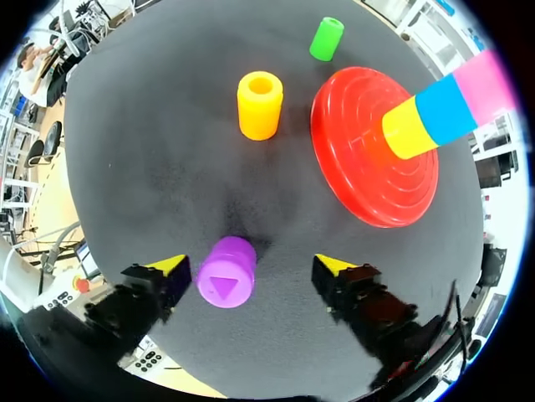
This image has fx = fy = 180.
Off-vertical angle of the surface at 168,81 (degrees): 90
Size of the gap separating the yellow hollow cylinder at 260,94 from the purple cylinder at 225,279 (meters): 0.074
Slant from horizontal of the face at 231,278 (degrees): 4
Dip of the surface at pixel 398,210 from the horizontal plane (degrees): 1
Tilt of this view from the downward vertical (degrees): 4
